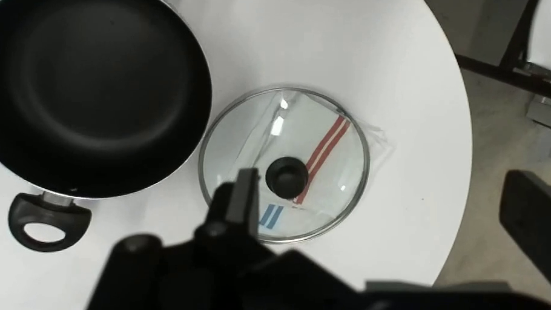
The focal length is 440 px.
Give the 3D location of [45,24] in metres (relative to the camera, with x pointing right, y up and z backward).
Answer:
(-0.273, 0.156, -0.536)

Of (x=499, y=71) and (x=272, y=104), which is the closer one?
(x=272, y=104)

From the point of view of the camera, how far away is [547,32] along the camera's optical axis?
1.042 m

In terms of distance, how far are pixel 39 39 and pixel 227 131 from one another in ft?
0.838

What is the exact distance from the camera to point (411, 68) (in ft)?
2.132

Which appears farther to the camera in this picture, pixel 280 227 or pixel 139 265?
pixel 280 227

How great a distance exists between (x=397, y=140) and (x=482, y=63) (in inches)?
27.83

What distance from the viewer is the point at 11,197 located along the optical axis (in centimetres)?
61.1

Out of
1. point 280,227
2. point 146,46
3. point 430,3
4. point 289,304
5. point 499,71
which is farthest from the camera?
point 430,3

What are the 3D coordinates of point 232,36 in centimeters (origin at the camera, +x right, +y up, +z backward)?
(-5.6, 15.8, -58.7)

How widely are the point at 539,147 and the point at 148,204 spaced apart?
1.571 m

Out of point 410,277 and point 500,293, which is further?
point 410,277

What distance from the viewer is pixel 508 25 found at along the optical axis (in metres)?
1.457

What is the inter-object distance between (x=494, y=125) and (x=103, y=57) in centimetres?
144.0

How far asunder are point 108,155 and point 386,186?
424 mm

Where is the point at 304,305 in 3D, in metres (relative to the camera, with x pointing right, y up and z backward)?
(0.005, -0.028, -0.085)

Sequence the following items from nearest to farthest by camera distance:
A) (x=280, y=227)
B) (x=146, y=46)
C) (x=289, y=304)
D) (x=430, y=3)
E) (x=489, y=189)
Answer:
1. (x=289, y=304)
2. (x=146, y=46)
3. (x=280, y=227)
4. (x=430, y=3)
5. (x=489, y=189)

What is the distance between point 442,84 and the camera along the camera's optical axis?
2.194 ft

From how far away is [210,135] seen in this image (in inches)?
24.74

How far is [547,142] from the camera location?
166.5 centimetres

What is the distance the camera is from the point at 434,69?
0.657 metres

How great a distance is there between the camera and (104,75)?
1.887ft

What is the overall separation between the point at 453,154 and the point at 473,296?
26.60 inches
